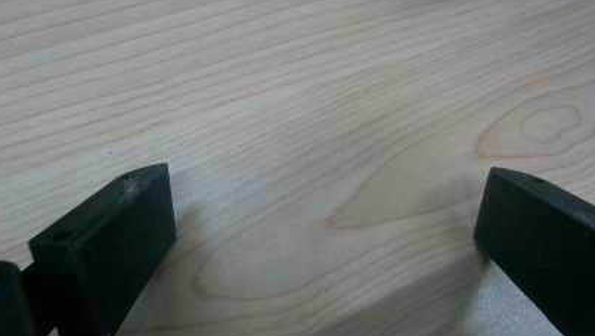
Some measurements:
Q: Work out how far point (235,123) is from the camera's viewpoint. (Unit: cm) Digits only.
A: 11.5
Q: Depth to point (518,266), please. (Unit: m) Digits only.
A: 0.072
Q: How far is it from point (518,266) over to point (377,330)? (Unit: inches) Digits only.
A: 1.5
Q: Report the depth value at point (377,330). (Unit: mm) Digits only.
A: 87
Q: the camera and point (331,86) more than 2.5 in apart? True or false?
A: true
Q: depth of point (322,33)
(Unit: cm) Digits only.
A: 13.4
